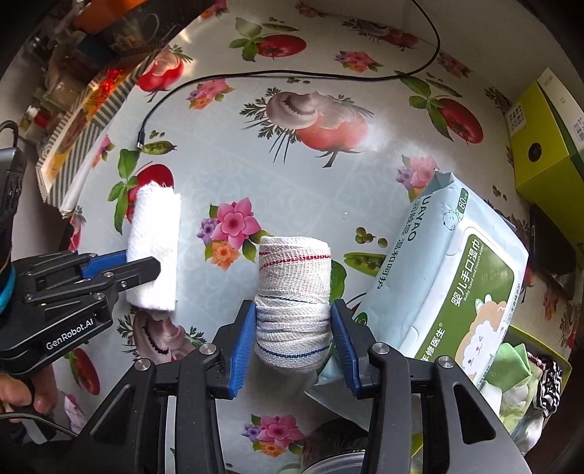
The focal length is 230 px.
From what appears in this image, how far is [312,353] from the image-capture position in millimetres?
108

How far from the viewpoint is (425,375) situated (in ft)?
0.20

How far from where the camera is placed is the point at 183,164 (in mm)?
186

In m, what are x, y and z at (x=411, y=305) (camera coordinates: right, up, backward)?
(0.058, -0.028, -0.095)

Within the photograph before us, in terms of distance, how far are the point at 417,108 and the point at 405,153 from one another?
7.2cm

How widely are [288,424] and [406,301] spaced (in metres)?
0.14

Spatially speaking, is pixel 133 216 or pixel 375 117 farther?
pixel 375 117

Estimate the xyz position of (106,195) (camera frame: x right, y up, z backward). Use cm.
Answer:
(-22.0, 6.2, -19.4)

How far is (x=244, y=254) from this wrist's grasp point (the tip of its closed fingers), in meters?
0.06

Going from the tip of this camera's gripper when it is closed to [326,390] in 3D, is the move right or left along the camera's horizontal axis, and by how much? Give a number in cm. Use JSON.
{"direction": "right", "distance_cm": 2.0}

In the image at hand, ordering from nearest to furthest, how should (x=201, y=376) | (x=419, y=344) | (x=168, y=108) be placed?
(x=201, y=376) < (x=419, y=344) < (x=168, y=108)

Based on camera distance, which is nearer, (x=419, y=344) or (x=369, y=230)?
(x=419, y=344)

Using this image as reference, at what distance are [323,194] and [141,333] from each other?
0.677ft

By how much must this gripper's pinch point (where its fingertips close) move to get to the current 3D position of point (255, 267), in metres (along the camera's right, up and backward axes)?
(-0.028, 0.022, -0.035)

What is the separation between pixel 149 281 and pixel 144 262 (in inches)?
0.63

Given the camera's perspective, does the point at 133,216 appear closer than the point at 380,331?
No

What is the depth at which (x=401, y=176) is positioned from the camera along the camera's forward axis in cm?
16.6

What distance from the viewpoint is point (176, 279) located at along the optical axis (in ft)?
0.56

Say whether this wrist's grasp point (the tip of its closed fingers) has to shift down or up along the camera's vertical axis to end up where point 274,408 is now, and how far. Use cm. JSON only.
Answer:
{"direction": "down", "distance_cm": 9.1}

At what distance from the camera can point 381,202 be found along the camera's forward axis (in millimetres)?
163

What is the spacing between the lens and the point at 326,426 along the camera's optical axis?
0.14 m

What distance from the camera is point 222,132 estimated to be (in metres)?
0.19

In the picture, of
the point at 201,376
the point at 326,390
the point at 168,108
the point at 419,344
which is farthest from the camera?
the point at 168,108

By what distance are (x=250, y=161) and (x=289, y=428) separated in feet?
0.75

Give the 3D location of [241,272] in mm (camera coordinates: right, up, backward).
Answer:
(-37, -19, -165)

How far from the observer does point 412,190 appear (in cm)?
16.3

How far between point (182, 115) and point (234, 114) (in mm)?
68
